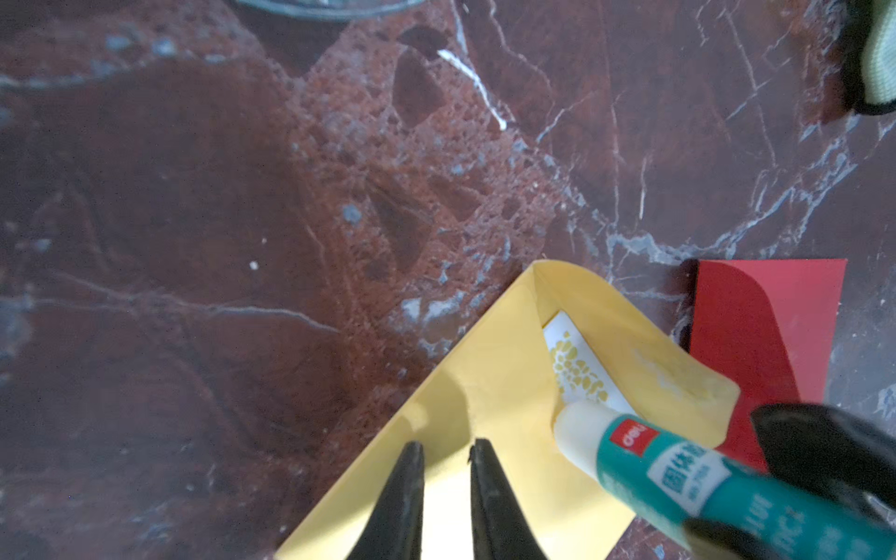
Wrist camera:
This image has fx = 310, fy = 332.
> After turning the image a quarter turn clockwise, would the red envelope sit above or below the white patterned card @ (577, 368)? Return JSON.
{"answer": "below"}
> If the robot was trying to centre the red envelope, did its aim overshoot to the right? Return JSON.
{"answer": "no"}
